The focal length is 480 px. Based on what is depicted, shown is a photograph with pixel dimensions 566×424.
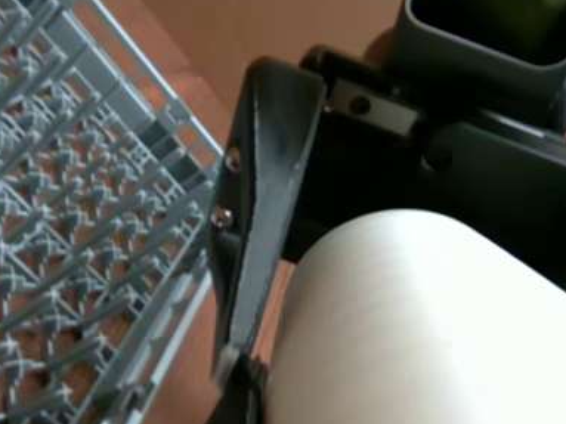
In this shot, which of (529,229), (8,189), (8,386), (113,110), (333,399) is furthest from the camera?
(113,110)

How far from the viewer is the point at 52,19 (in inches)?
22.49

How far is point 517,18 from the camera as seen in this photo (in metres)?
0.119

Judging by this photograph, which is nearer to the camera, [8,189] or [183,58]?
[8,189]

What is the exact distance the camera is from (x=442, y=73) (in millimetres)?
142

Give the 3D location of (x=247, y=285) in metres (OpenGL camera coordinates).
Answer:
(-0.008, -0.016, -0.101)

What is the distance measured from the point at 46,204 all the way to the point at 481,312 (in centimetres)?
49.8

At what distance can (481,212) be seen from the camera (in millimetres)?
148

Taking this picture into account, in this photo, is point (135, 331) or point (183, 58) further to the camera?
point (183, 58)

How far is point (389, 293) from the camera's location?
79 mm

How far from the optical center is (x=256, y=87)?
123 millimetres

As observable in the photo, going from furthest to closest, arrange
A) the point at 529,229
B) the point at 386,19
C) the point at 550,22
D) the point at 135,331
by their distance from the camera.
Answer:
the point at 386,19
the point at 135,331
the point at 529,229
the point at 550,22

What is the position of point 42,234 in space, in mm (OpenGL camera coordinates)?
(-236, -22, -461)

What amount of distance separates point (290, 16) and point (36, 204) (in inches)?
20.99

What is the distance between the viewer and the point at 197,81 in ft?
2.864

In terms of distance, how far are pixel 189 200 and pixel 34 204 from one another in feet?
0.736

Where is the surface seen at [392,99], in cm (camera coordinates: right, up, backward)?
(3.2, 3.3, -14.5)

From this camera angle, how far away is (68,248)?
1.580ft

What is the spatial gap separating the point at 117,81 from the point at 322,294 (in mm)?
579

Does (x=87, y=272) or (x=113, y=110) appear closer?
(x=87, y=272)

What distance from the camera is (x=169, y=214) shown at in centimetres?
62.3

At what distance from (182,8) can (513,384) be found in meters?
0.899

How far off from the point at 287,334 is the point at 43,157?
0.495 meters
